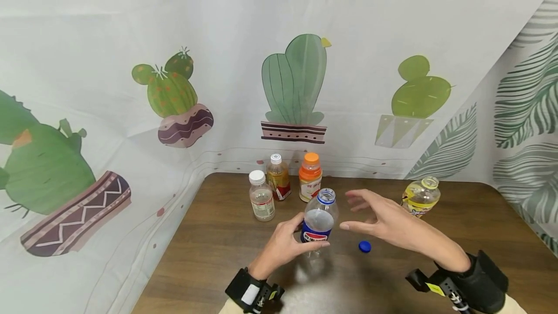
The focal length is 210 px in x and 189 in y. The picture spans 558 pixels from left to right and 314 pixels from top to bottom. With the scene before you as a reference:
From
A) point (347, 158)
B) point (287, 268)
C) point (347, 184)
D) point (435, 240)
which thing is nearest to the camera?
point (435, 240)

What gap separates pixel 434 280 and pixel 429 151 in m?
0.45

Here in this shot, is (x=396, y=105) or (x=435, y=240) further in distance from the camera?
(x=396, y=105)

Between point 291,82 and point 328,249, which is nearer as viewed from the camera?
point 291,82

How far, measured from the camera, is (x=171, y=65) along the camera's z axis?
444 mm

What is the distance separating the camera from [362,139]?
23.87 inches

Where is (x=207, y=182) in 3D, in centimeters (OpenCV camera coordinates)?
(-27.9, 10.0, 76.5)

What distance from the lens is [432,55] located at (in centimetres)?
41.9

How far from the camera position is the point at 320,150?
0.66 meters

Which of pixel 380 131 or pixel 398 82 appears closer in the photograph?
pixel 398 82

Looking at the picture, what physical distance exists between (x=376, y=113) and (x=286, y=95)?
9.37 inches

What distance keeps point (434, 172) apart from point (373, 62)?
0.47 metres

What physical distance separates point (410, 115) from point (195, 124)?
574 mm

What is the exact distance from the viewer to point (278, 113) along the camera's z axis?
56.8 cm

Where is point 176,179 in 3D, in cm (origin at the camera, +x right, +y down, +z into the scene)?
(-31.6, 7.3, 61.8)

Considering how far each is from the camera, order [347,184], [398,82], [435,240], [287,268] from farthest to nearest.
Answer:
1. [347,184]
2. [287,268]
3. [398,82]
4. [435,240]

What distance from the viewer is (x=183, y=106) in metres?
0.52

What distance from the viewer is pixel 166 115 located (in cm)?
51.4

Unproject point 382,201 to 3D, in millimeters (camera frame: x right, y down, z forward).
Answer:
(162, 80, 343)

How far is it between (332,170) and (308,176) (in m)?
0.17

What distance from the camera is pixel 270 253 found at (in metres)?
0.40

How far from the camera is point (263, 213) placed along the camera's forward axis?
0.59 m

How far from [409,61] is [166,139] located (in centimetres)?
60.5
